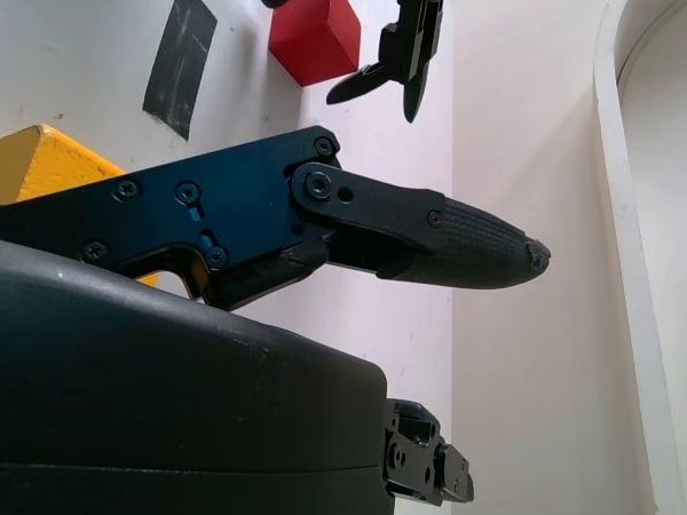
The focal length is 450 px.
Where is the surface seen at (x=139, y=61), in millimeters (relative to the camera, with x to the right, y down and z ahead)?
(-96, -92, 211)

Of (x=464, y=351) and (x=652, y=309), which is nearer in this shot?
(x=652, y=309)

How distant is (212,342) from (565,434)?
536mm

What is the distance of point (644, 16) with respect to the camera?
0.620 metres

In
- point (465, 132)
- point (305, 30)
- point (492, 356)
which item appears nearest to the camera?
point (305, 30)

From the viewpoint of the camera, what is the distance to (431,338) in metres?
0.516

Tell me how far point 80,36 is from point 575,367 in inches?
21.31

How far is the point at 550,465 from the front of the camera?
19.18 inches

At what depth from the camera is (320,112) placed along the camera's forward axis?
34.8 cm

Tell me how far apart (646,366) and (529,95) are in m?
0.427

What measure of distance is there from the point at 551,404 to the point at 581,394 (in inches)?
1.34

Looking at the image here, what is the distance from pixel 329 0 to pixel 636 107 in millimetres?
554

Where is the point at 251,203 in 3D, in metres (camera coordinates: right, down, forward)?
(-0.017, -0.010, 0.083)

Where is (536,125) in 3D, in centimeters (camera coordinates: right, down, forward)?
(27.8, -19.0, 64.1)

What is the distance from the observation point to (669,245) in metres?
0.551

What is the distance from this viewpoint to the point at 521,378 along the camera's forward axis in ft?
1.740

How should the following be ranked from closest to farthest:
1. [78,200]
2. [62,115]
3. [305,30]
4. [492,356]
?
1. [78,200]
2. [62,115]
3. [305,30]
4. [492,356]

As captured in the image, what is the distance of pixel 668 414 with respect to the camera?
384 mm

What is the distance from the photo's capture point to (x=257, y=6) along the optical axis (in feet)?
0.949

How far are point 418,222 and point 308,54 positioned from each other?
0.242 meters

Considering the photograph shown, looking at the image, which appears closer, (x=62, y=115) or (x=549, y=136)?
(x=62, y=115)

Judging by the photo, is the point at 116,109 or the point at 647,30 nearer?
the point at 116,109

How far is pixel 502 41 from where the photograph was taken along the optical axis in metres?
0.714
